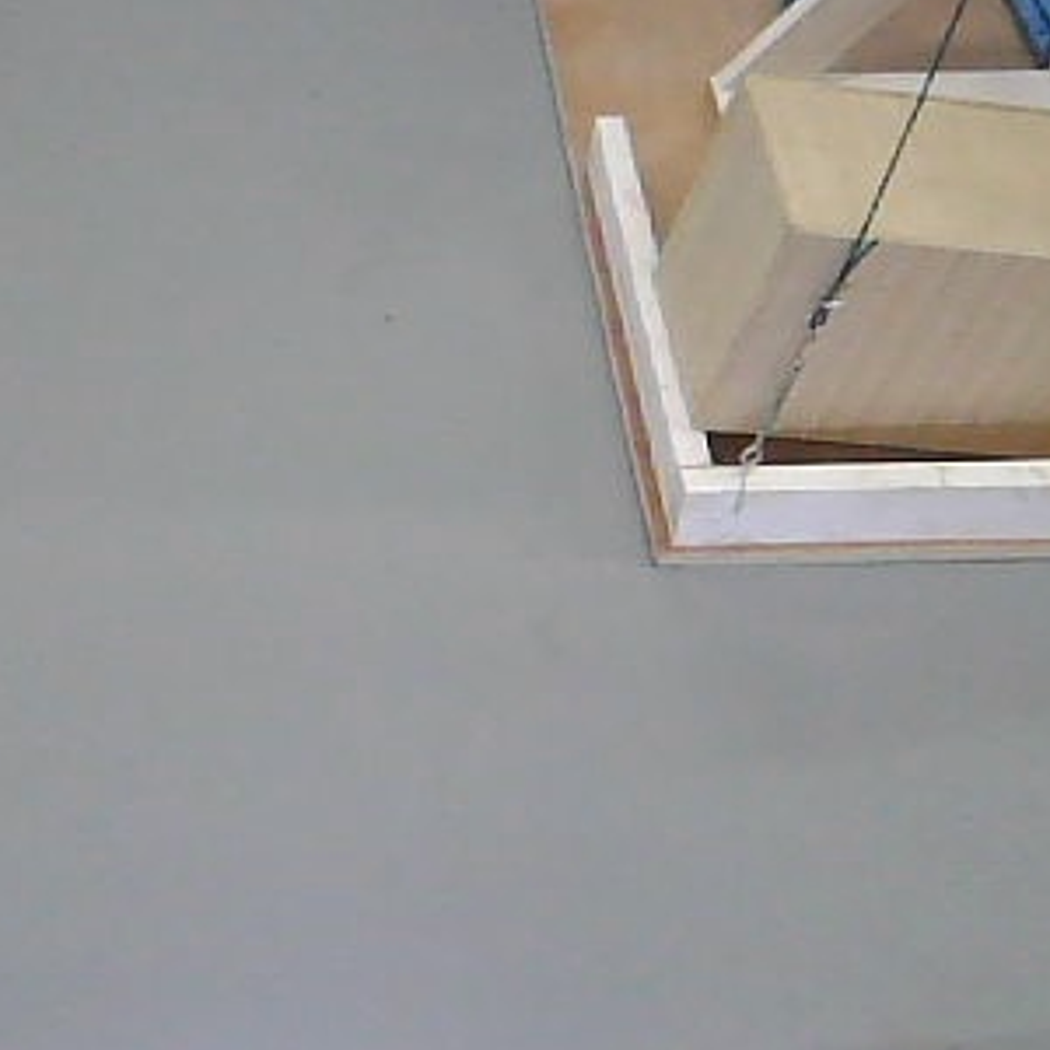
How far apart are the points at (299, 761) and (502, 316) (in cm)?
59.2
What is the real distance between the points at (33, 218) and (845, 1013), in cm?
119.3
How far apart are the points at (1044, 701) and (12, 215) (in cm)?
119.3
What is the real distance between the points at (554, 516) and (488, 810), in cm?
33.1
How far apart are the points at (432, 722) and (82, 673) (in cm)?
31.6
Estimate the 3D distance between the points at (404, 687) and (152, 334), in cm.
51.6
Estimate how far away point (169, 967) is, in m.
1.360
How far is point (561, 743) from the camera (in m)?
1.494
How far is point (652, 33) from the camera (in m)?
2.136
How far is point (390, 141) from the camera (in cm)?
204.0
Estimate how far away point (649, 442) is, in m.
1.644
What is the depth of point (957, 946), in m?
1.379
